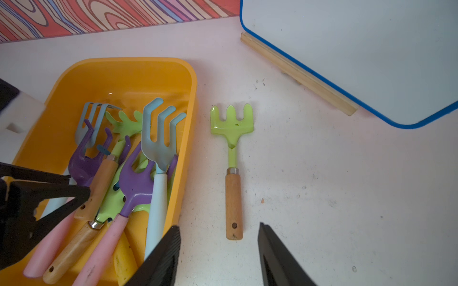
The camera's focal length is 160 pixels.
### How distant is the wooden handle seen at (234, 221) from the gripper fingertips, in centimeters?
12.4

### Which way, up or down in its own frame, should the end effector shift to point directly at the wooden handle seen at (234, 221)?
down

